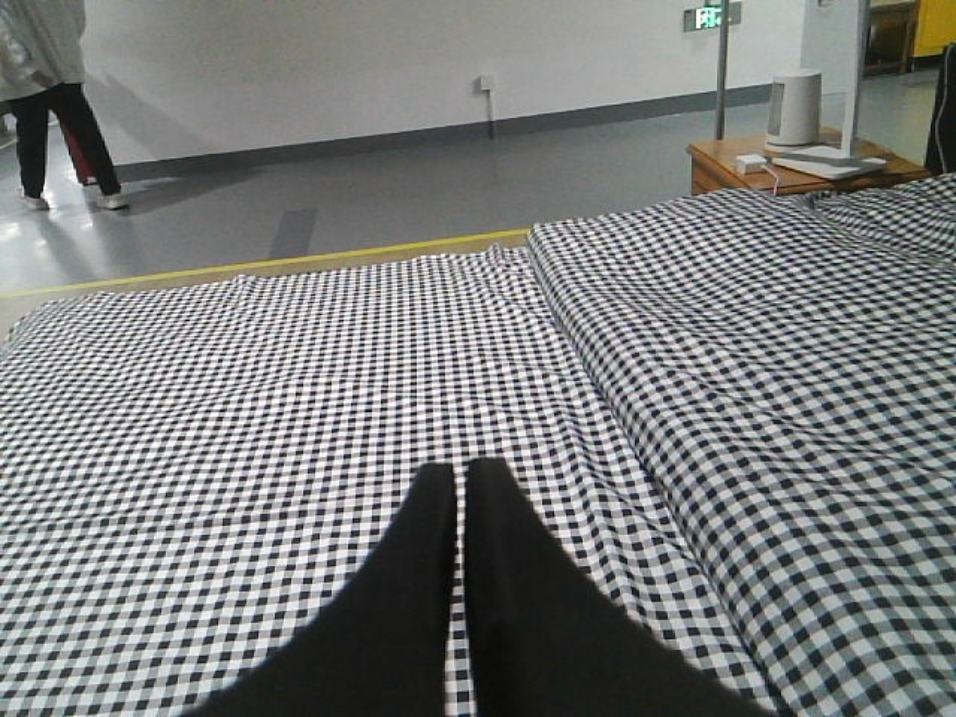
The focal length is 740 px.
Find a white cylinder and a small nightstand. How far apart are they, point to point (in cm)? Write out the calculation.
White cylinder: pixel (795, 97), depth ≈ 184.1 cm
Small nightstand: pixel (714, 156), depth ≈ 194.6 cm
Offset across the image ≈ 20.0 cm
Depth offset = 194.6 - 184.1 = 10.5 cm
Straight-line distance = sqrt(offset across the image^2 + depth offset^2) = sqrt(20.0^2 + 10.5^2) = 22.6 cm
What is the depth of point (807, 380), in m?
0.807
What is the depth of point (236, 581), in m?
0.729
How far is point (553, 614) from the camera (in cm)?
7.4
